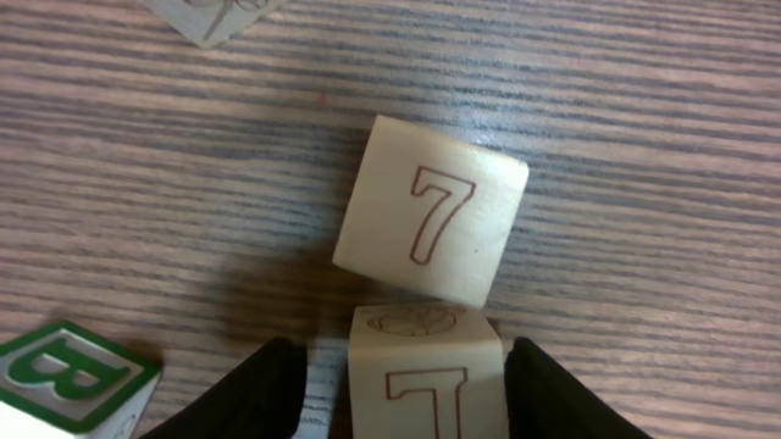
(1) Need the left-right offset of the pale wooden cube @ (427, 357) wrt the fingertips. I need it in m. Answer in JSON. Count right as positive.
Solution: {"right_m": 0.008}
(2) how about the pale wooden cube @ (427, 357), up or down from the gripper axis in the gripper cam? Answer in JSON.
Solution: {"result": "up"}
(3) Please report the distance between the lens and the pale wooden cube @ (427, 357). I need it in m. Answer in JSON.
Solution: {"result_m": 0.079}
